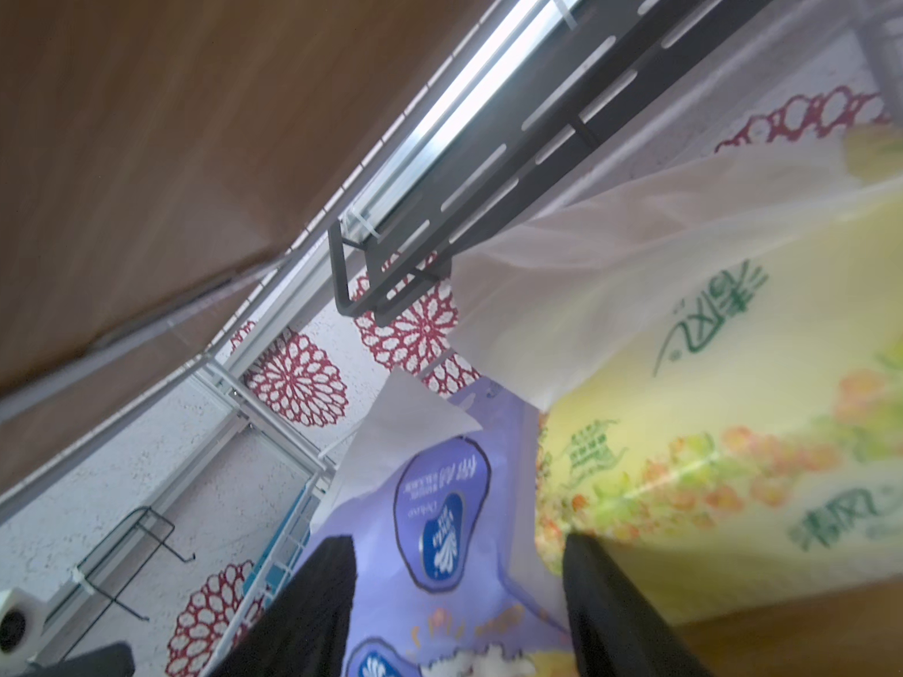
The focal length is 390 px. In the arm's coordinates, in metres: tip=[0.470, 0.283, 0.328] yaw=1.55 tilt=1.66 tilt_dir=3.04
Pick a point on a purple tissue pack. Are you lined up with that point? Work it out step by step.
Purple tissue pack: at (441, 495)
Going straight down, the gripper lands at: (530, 624)
Error right in the image ≈ -0.018 m
Error up in the image ≈ 0.043 m
Image right, in the arm's axes = (cos(yaw), sin(yaw)) = (cos(1.55), sin(1.55)) = (0.021, 1.000)
Image up, in the arm's axes = (-sin(yaw), cos(yaw)) = (-1.000, 0.021)
Move = error right × image right + error up × image up = -0.018 × (0.021, 1.000) + 0.043 × (-1.000, 0.021) = (-0.043, -0.017) m
Target = tip + move = (0.470, 0.283) + (-0.043, -0.017) = (0.427, 0.266) m
Distance to move = √((-0.043)² + (-0.017)²) = 0.046 m
Lined up (within 0.02 m)? 0.046 ≥ 0.02, so no
